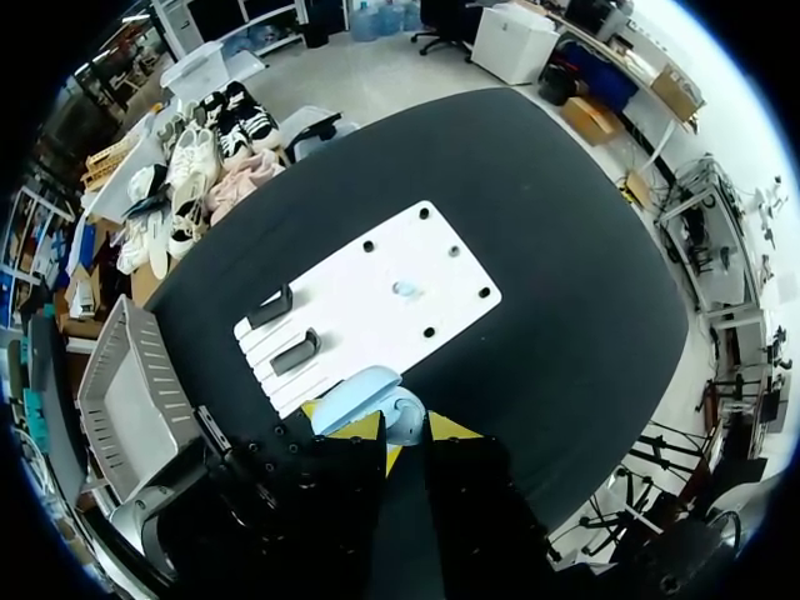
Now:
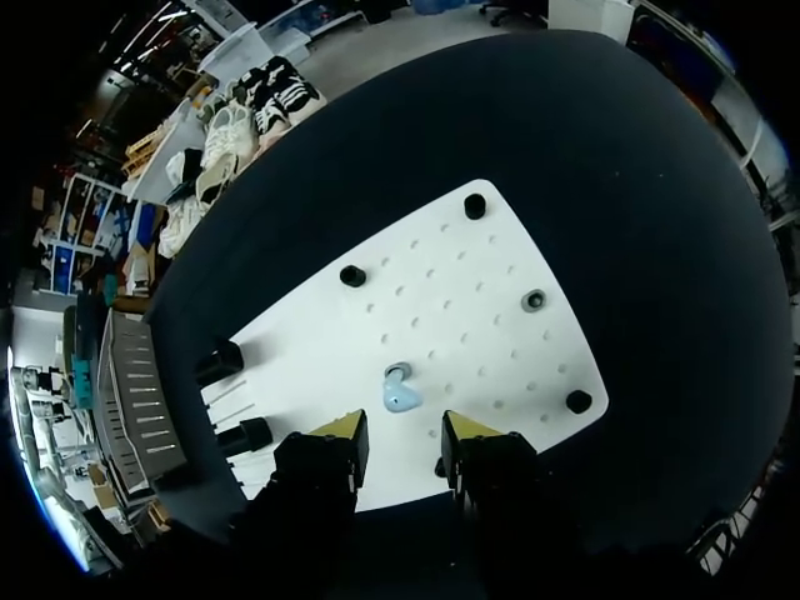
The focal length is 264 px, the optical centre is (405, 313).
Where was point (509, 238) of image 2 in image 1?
[440, 226]
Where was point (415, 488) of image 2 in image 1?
[415, 352]
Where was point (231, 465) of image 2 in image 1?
[271, 397]
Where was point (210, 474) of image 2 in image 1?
[239, 426]
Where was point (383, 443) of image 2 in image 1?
[394, 328]
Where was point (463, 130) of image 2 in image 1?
[414, 174]
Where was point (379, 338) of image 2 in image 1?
[385, 272]
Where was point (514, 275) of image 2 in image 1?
[444, 242]
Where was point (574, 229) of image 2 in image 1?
[471, 221]
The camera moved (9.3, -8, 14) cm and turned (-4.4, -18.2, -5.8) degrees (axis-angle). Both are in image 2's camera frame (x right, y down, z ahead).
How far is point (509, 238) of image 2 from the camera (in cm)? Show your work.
Same point in image 1: (440, 226)
Lens distortion: too large to triangulate
Depth by eye ≈ 13.5 cm
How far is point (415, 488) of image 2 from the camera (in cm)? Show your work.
Same point in image 1: (415, 352)
Lens distortion: too large to triangulate
Depth by eye ≈ 13.6 cm
